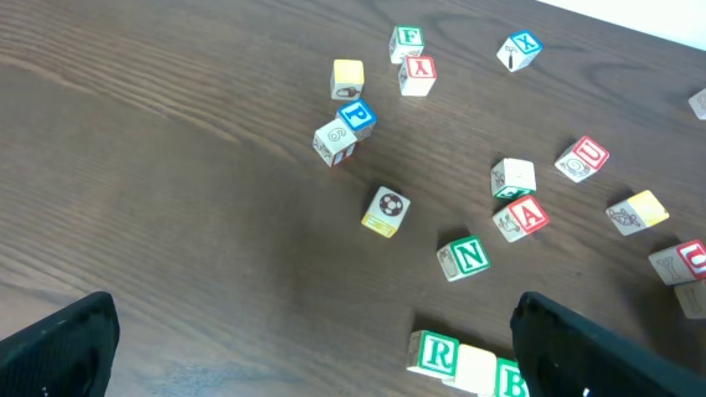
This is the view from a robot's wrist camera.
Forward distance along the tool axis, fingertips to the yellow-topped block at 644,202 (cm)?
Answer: About 25.9 centimeters, forward only.
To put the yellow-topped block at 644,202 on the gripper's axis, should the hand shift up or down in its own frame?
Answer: The gripper should go down.
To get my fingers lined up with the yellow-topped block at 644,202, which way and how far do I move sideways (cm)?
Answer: Something like 31.7 centimeters to the right.
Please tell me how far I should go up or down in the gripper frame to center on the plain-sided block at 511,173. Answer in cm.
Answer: Move the gripper 9.5 centimeters down.
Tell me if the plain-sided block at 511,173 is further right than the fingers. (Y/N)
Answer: Y
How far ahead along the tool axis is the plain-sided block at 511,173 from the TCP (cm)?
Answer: 27.4 centimeters from the fingertips.
